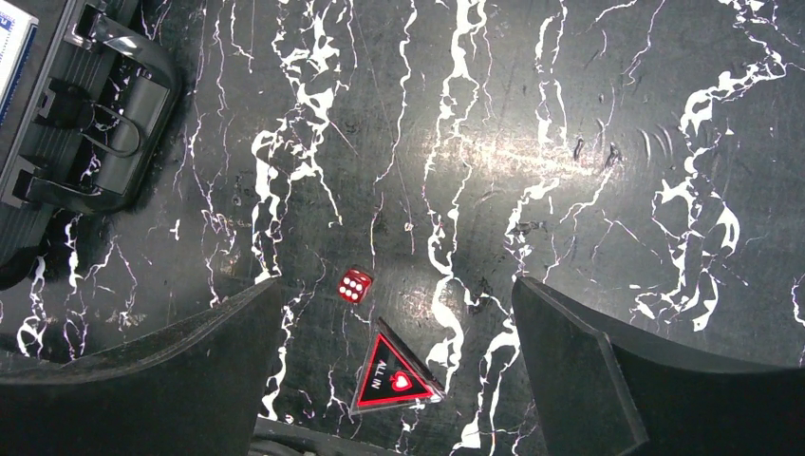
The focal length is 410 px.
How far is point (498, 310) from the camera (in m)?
0.279
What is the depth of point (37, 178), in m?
0.286
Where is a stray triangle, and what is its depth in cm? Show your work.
Position in the image: (398, 384)
Edges: (364, 365), (442, 388)
Size in pixels = sqrt((442 - 364)^2 + (388 - 365)^2) = 81 px
Actual size: about 5.7 cm
Distance from the camera = focal length * actual size / size in pixels = 410 * 5.7 / 81 = 28.9 cm
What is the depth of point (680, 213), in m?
0.256
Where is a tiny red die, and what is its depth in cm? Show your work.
Position in the image: (356, 282)
Edges: (346, 300), (360, 272)
Size in pixels = sqrt((360 - 346)^2 + (300 - 272)^2) = 31 px
Actual size: about 2.1 cm
Distance from the camera = focal length * actual size / size in pixels = 410 * 2.1 / 31 = 27.8 cm
